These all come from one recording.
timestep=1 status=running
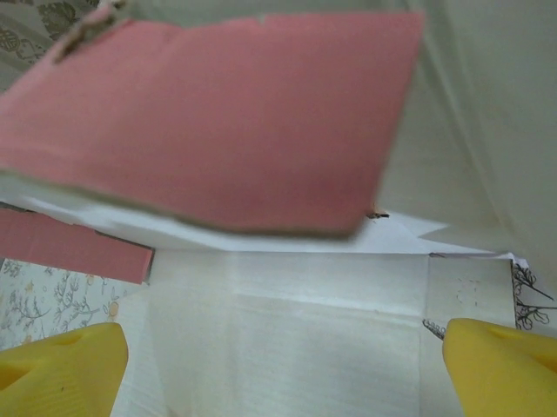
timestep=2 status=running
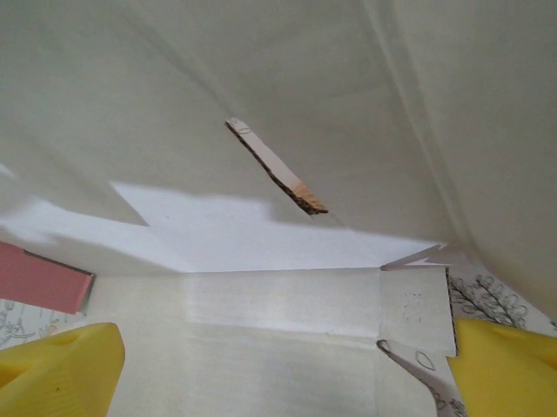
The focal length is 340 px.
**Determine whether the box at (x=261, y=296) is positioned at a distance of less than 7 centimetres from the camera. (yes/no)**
no

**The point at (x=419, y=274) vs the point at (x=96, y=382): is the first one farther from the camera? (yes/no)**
yes

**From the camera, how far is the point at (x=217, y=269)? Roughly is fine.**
17 centimetres

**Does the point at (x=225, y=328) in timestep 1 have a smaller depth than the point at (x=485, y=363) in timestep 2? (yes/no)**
no

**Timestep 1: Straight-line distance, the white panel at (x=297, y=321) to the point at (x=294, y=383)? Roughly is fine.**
3 centimetres

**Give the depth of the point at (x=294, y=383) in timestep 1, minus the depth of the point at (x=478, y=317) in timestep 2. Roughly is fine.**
5 centimetres

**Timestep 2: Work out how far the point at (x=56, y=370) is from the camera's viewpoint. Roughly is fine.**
7 centimetres

